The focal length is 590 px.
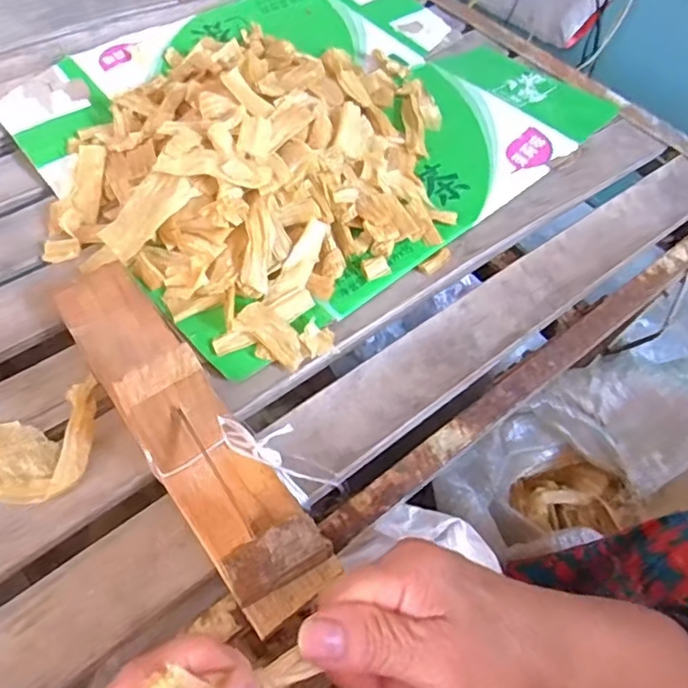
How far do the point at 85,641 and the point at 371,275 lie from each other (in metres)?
0.315

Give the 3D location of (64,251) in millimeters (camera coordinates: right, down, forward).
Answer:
(-230, -76, 467)

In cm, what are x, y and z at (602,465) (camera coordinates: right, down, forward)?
(26.3, 12.2, 64.0)

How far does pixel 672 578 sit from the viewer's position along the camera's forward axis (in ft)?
1.228

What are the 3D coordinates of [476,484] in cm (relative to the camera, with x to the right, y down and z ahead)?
(12.9, 13.7, 60.9)

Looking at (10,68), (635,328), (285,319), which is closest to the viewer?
(285,319)

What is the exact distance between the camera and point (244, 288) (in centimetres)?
44.7

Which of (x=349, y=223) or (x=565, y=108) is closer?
(x=349, y=223)

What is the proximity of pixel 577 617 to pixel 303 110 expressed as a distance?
0.416m

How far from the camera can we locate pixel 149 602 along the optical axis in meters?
0.355

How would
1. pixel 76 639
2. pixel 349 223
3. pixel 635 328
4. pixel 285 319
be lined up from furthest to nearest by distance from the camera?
pixel 635 328, pixel 349 223, pixel 285 319, pixel 76 639

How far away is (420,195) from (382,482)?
10.22 inches

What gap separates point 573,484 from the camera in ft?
2.206

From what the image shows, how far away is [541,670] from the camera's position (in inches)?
9.74

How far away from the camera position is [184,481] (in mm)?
367

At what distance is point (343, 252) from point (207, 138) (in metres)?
0.145

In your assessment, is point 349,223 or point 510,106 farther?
point 510,106

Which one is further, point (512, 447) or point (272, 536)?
point (512, 447)

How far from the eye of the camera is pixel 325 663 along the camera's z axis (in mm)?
242

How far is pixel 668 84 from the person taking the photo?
1032 millimetres

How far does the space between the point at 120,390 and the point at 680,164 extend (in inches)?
23.97

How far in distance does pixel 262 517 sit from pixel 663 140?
0.581 m

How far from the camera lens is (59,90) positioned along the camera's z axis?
54.8 centimetres
